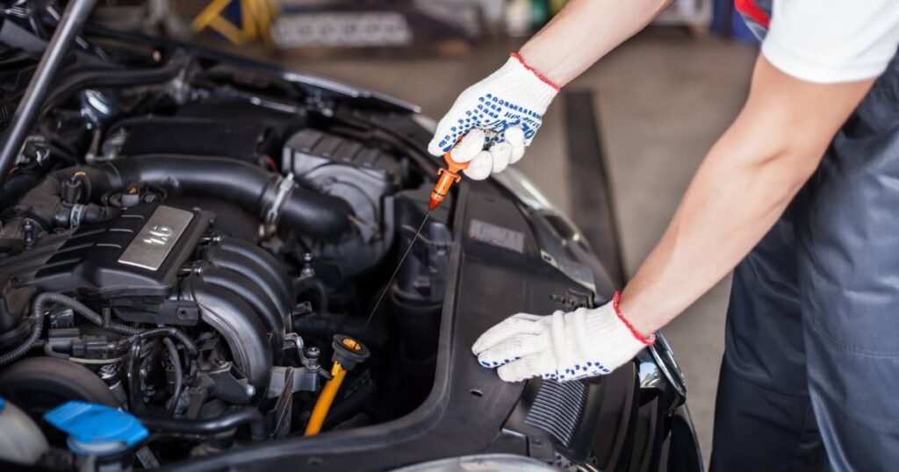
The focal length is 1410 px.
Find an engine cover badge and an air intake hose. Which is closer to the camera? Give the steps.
Engine cover badge: pixel (156, 239), depth ≈ 165.3 cm
Air intake hose: pixel (239, 190), depth ≈ 192.7 cm
Comparison: 165.3 < 192.7
Closer to the camera: engine cover badge
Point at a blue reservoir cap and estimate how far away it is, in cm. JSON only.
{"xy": [97, 428], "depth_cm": 142.0}
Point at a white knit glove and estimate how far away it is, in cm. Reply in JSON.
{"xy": [560, 343], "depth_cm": 157.6}
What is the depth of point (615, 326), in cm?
155.8
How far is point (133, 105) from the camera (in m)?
2.194
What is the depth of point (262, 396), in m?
1.630
